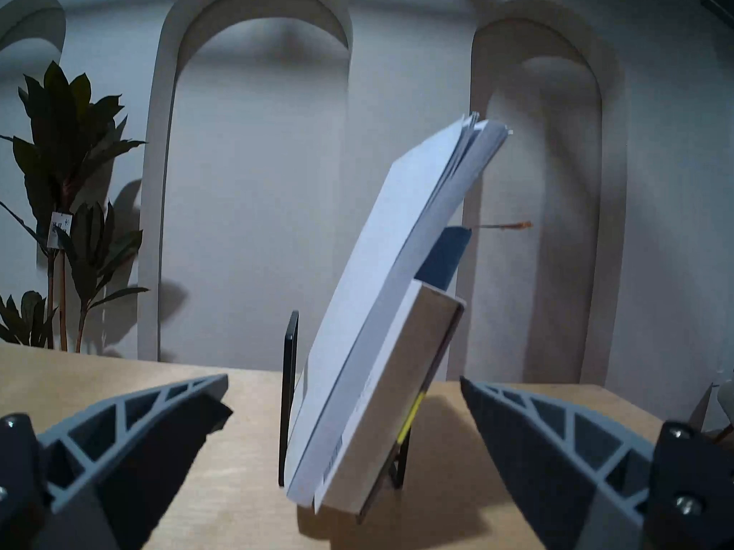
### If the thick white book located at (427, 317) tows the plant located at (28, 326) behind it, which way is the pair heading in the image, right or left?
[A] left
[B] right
B

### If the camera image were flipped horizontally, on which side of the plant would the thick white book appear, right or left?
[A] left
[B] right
A

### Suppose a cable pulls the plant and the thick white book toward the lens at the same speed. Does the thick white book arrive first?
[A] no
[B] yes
B

